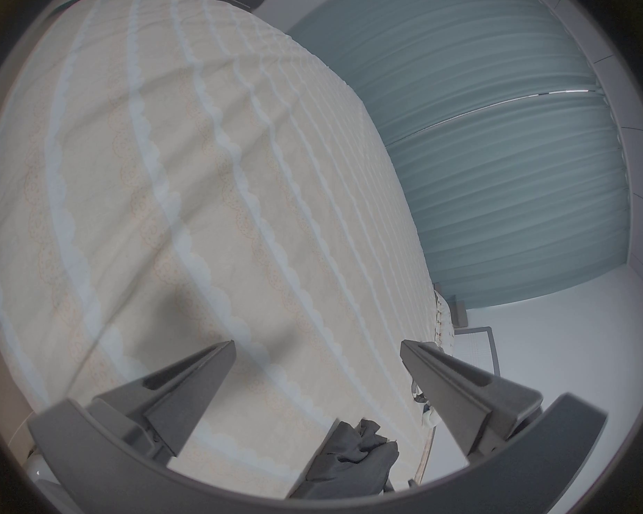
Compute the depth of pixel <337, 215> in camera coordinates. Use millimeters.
289

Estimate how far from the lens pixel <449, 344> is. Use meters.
0.905

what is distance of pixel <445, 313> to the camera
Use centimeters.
113.2

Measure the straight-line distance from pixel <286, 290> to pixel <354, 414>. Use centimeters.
23.0

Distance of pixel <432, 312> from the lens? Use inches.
40.4

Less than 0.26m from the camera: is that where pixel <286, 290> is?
yes

